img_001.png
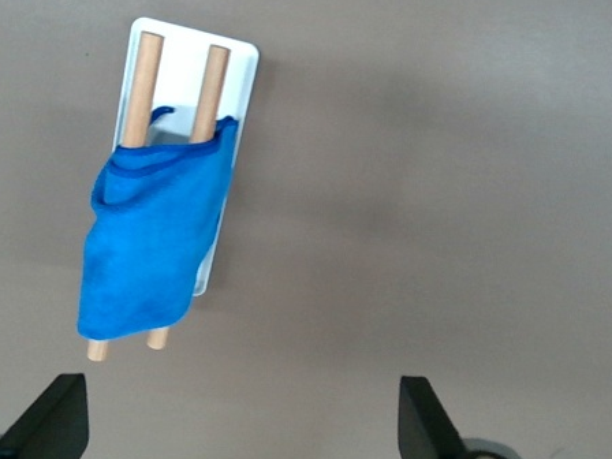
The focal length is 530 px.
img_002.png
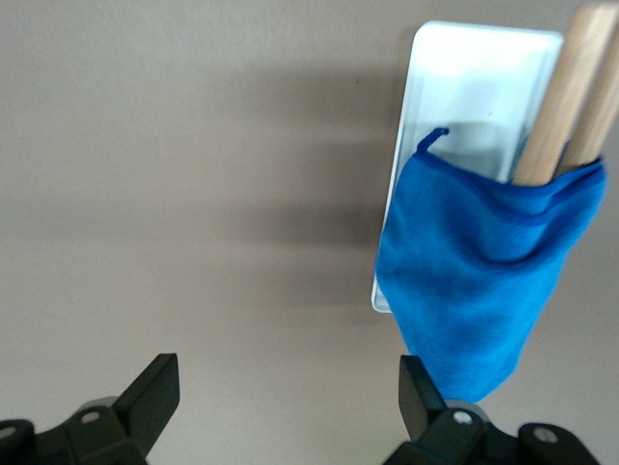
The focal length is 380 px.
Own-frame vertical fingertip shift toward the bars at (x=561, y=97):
up
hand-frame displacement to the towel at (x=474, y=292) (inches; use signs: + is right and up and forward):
[3.9, 1.1, 1.8]
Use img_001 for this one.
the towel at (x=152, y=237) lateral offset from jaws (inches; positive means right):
-2.9
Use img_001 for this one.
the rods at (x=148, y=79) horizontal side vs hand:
left
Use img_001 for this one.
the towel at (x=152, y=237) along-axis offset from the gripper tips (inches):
7.9
